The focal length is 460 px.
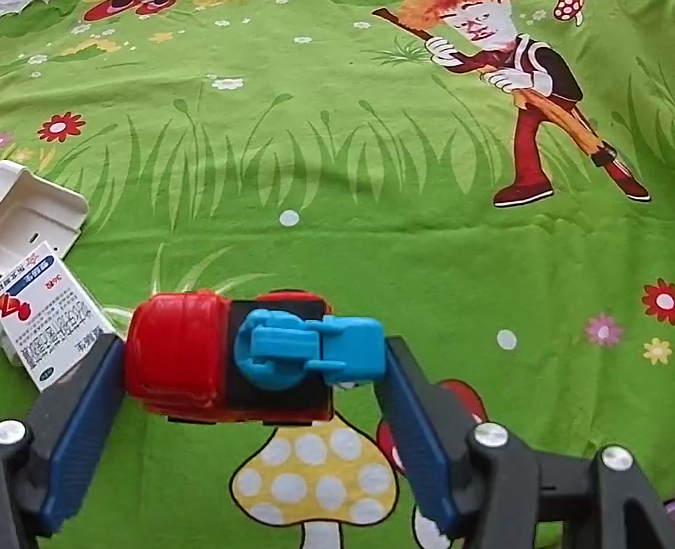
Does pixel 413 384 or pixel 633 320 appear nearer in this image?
pixel 413 384

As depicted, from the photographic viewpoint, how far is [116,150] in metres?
0.261

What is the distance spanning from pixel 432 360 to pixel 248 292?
0.090m

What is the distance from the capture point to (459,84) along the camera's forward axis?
0.293m

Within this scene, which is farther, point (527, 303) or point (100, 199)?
point (100, 199)

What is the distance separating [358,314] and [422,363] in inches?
1.43

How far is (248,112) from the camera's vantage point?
27.5 centimetres

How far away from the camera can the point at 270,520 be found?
0.165 meters

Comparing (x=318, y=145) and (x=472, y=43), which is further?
(x=472, y=43)

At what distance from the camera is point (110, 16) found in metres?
0.350

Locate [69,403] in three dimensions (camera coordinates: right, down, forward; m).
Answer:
(-0.052, 0.027, 0.079)

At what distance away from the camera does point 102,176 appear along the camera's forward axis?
25.0cm

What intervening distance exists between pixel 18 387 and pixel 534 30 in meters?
0.427

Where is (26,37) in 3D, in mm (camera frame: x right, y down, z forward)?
(-301, -232, 339)

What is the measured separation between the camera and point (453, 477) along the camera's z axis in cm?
7.7

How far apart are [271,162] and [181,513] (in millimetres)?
184

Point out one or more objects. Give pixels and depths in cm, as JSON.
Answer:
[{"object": "desk", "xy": [320, 171], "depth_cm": 24.7}]

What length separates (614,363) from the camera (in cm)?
19.4
